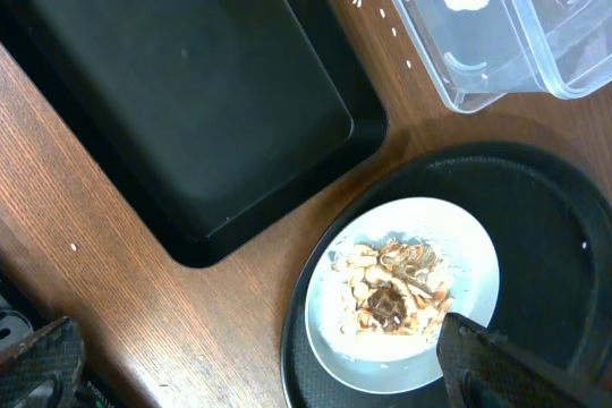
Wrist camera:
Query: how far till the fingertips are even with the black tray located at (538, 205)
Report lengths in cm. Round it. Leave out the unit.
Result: 25
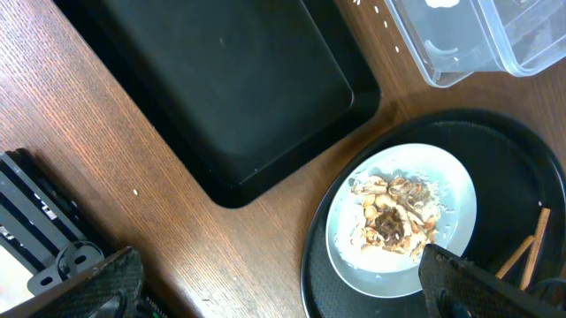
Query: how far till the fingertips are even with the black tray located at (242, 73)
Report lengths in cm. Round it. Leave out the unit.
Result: 22
